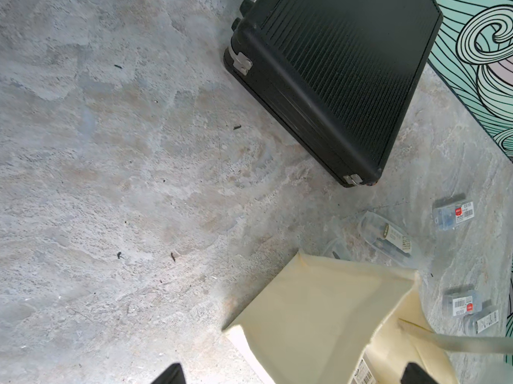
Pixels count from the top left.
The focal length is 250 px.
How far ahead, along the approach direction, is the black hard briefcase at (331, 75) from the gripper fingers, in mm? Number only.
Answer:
247
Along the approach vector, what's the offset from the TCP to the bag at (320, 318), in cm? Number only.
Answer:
9.0
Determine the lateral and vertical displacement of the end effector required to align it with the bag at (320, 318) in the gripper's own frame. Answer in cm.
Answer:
right by 2.2, then down by 6.6
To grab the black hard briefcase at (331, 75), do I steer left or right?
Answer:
right
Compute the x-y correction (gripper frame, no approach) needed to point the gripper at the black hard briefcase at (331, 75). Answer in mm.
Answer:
right by 41, then up by 102
